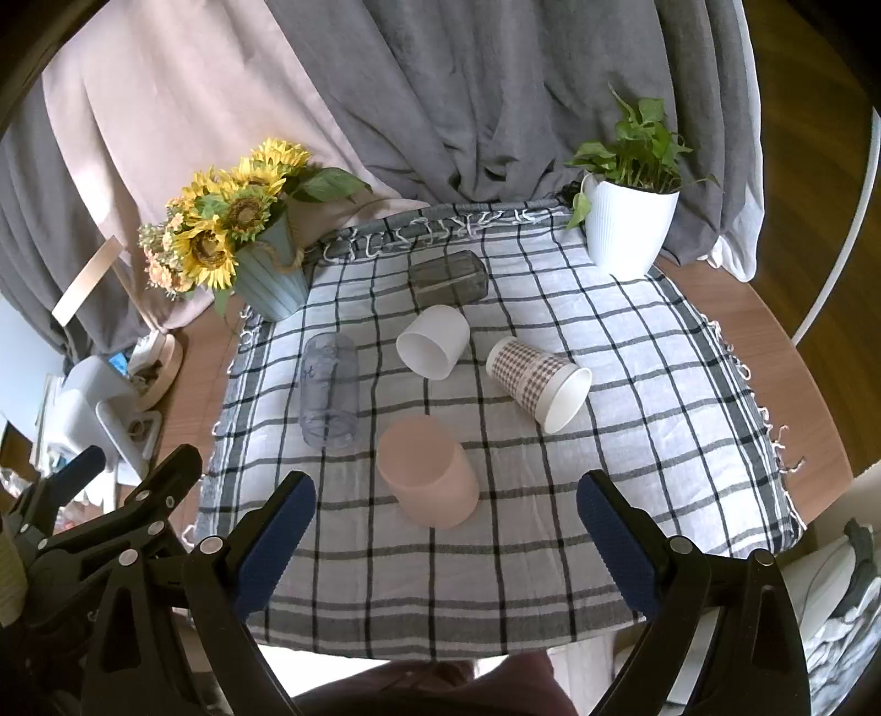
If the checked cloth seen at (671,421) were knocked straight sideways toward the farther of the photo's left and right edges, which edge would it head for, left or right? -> left
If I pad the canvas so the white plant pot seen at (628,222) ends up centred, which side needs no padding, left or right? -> left
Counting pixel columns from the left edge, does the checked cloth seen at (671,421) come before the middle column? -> no
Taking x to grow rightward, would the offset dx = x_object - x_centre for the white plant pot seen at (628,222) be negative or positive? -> positive
